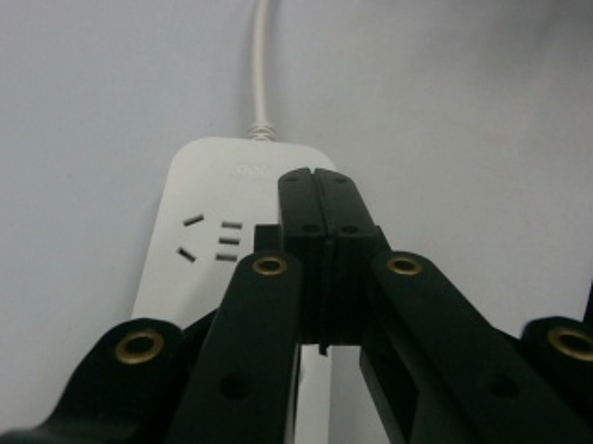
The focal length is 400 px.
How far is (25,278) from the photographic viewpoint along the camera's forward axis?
6.65 inches

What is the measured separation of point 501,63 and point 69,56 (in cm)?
25.4

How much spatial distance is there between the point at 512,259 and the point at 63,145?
0.225 meters

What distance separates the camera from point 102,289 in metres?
0.169

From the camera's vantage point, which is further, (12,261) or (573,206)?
(573,206)

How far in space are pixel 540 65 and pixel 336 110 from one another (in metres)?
0.130

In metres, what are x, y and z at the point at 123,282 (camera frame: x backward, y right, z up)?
(-0.171, -0.075, -0.026)

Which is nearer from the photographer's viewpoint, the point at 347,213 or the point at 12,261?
the point at 347,213

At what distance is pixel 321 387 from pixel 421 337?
0.086 meters

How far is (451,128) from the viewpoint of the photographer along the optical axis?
218 mm

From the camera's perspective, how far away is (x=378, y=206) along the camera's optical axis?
0.194m

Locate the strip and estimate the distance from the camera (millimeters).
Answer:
[201, 217], 152 millimeters

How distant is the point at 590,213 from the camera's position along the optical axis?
199 millimetres

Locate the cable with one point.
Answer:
[262,63]

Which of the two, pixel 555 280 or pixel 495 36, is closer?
pixel 555 280

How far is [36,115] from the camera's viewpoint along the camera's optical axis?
20.8cm

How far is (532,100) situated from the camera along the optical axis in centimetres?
23.0

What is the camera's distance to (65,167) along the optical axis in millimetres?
195

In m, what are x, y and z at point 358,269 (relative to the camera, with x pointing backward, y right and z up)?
(-0.079, 0.012, -0.009)
